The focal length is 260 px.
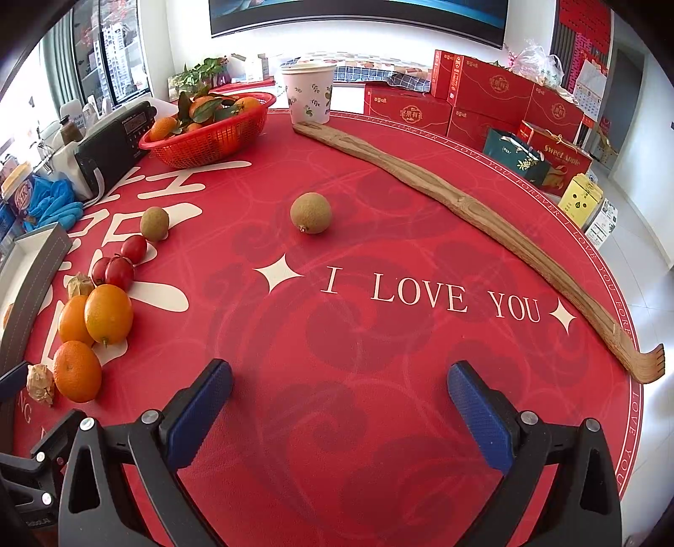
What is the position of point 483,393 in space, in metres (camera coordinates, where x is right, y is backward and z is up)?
(0.053, -0.080, -0.039)

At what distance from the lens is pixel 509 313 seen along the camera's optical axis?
0.13 m

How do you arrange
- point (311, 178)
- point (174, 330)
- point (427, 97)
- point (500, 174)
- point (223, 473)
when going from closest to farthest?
point (223, 473), point (174, 330), point (311, 178), point (500, 174), point (427, 97)

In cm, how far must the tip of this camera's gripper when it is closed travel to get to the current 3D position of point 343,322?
1.9

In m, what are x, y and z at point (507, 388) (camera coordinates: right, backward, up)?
(0.087, -0.106, -0.052)

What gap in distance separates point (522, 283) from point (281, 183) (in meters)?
0.20

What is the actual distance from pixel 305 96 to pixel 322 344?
0.957 ft

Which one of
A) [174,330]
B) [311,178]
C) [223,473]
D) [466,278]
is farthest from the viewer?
[311,178]

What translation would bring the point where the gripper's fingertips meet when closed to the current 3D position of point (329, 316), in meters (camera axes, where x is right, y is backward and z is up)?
(-0.006, -0.002, 0.022)

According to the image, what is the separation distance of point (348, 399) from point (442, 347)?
0.175 ft

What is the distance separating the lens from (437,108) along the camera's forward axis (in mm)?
961

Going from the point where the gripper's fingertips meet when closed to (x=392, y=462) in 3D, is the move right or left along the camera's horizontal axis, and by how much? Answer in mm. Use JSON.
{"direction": "right", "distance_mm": 21}

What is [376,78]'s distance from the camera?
1.03 m

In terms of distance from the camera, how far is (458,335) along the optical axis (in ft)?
0.41

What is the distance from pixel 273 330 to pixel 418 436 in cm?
8.6

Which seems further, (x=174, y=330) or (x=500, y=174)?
(x=500, y=174)

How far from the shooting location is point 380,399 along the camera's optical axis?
0.351 feet

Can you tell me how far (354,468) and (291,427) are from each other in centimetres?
3.2

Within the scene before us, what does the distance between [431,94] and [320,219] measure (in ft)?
4.71

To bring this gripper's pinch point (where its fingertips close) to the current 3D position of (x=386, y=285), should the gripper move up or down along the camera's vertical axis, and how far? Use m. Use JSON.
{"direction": "up", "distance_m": 0.038}

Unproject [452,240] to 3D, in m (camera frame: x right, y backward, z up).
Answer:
(0.078, -0.166, 0.033)

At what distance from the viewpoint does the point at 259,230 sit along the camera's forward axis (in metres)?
0.17

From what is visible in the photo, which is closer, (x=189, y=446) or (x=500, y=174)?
(x=189, y=446)

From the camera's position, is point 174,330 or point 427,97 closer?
point 174,330

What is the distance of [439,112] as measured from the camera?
0.98m

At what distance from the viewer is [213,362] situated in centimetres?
10.1

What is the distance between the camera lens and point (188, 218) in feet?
0.59
